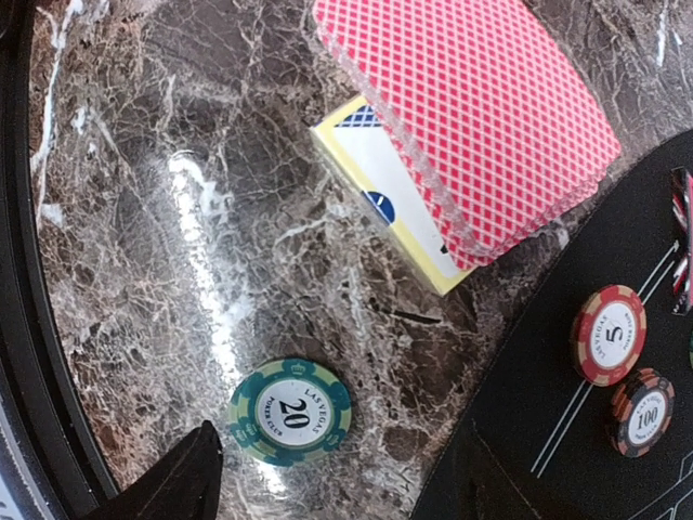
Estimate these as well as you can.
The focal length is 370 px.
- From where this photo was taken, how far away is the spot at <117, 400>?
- 126 millimetres
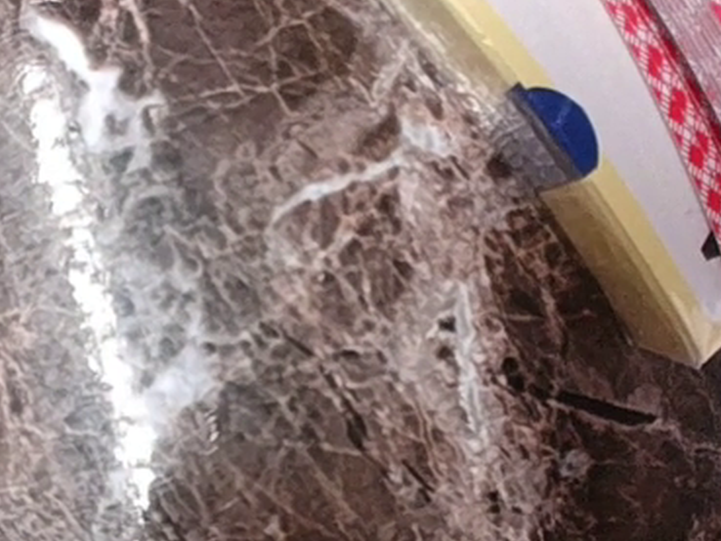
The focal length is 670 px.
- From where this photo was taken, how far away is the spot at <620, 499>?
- 94 millimetres
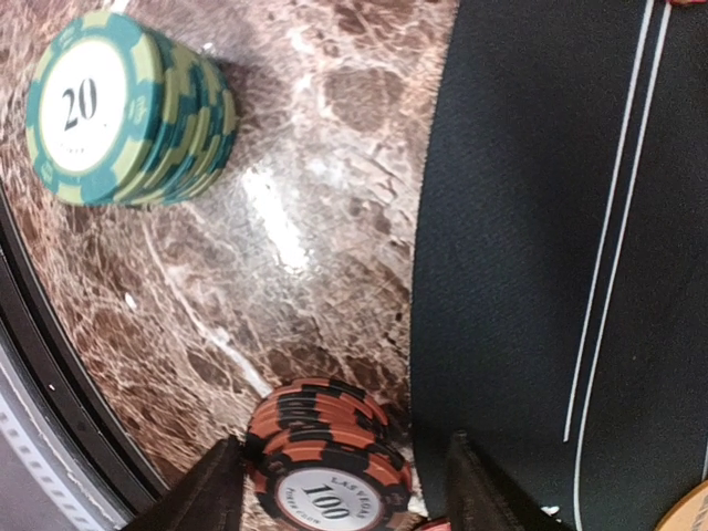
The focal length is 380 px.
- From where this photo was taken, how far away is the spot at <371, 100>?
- 78 millimetres
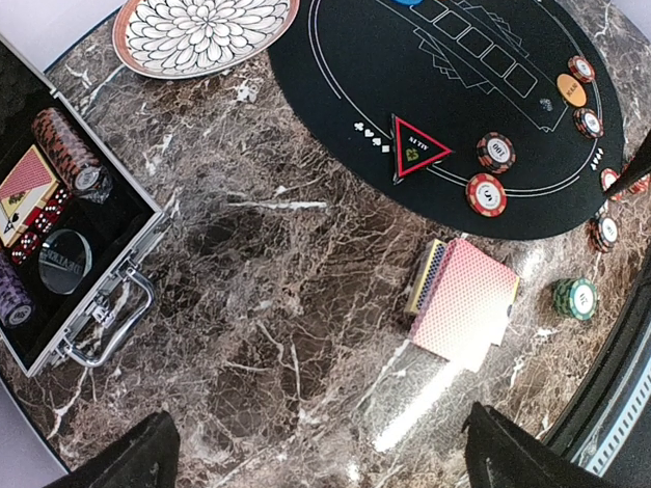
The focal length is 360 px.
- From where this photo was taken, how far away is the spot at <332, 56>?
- 336 millimetres
